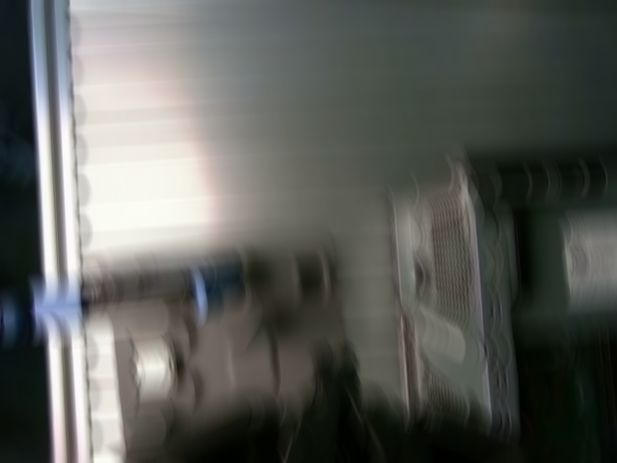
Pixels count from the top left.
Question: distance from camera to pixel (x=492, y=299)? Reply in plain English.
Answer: Depth: 20.3 centimetres.

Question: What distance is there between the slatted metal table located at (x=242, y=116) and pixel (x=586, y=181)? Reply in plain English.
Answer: My estimate is 29.0 centimetres.

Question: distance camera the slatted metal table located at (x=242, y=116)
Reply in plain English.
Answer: Its depth is about 37.7 centimetres.

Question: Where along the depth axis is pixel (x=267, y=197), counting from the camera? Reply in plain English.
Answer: 37.5 centimetres from the camera.

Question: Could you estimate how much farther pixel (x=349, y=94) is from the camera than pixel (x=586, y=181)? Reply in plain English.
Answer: 16.9 centimetres.

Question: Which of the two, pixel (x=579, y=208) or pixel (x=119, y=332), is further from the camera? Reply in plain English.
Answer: Pixel (x=119, y=332) is further away.

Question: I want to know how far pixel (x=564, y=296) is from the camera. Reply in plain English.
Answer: Somewhere near 21.9 centimetres.

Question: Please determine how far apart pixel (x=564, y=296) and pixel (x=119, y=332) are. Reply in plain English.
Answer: About 36.2 centimetres apart.

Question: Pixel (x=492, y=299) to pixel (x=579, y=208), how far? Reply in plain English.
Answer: Best guess: 8.0 centimetres.

